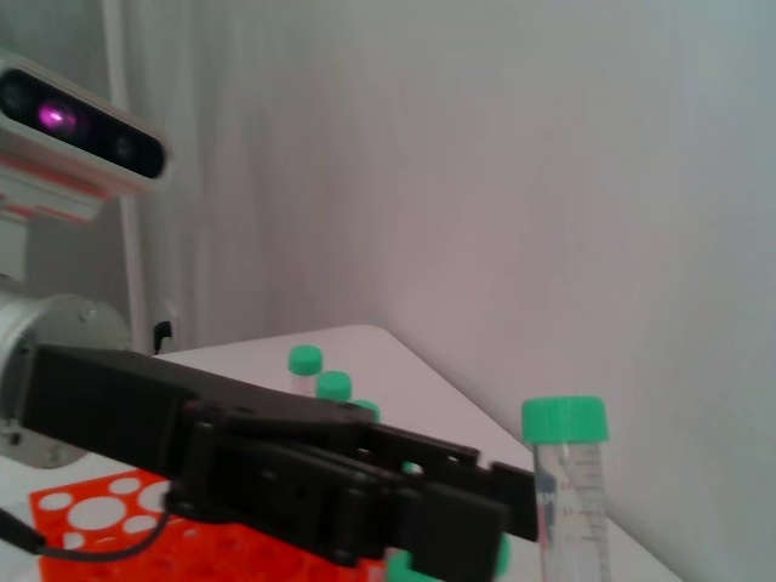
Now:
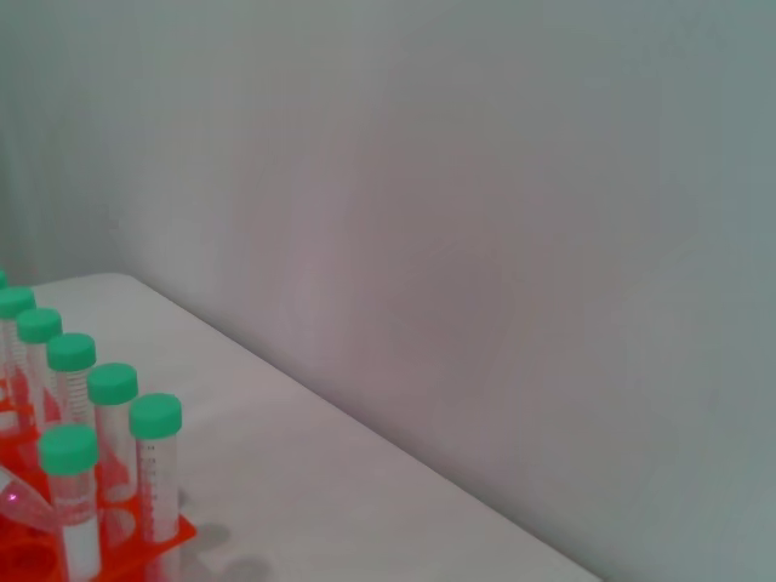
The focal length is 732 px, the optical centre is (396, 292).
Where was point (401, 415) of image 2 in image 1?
[674, 530]
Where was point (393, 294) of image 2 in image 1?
[686, 405]
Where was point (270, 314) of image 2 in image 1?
[532, 392]
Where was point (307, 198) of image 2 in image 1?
[596, 288]
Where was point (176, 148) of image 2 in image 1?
[457, 216]
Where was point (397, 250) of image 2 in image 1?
[698, 361]
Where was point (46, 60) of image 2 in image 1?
[339, 116]
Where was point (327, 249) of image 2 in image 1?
[612, 343]
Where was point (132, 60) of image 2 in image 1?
[426, 129]
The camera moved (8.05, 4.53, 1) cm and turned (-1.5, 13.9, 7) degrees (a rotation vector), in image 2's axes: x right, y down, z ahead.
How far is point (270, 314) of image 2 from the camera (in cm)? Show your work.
In image 1: (532, 392)
Lens distortion: small
Without the rotation = (532, 392) rotated by (1.5, -13.9, -7) degrees = (363, 365)
Parallax in x = 363 - 270 = 93 px
Pixels from centre = 363 - 396 = -33 px
Depth = (focal length * move right - pixels from centre * move ahead) / parallax = (732 * 8.05 - (-33) * 1) / 93 = (5892.6 - (-33)) / 93 = 5925.6 / 93 = 63.7 cm
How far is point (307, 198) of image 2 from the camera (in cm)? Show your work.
In image 1: (596, 288)
Lens distortion: small
Without the rotation = (596, 288) rotated by (1.5, -13.9, -7) degrees = (411, 256)
Parallax in x = 411 - 307 = 104 px
Pixels from centre = 411 - 396 = 15 px
Depth = (focal length * move right - pixels from centre * move ahead) / parallax = (732 * 8.05 - 15 * 1) / 104 = (5892.6 - 15) / 104 = 5877.6 / 104 = 56.5 cm
